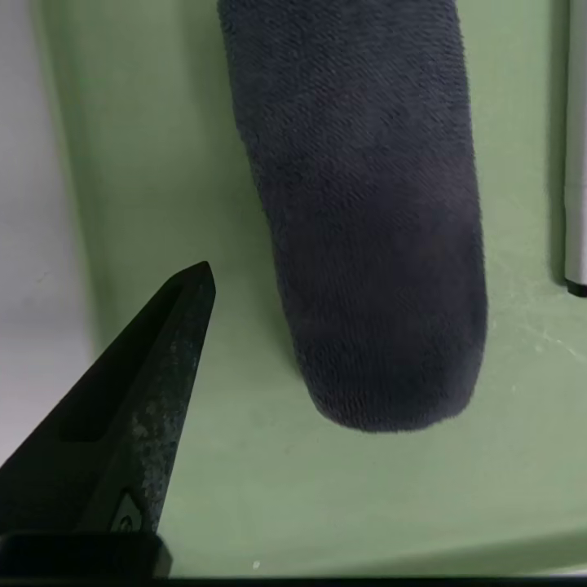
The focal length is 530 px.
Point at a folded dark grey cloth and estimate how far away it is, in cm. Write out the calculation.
Pixel: (359, 205)
Edges: (267, 220), (478, 197)
Size in pixels = √((478 - 267)² + (220 - 197)²) = 212 px
True size ≈ 5.3 cm
Depth = focal length × true size / size in pixels = 530 × 5.3 / 212 = 13.2 cm
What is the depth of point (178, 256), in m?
0.16
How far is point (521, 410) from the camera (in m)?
0.20
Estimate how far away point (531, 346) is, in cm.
18.9
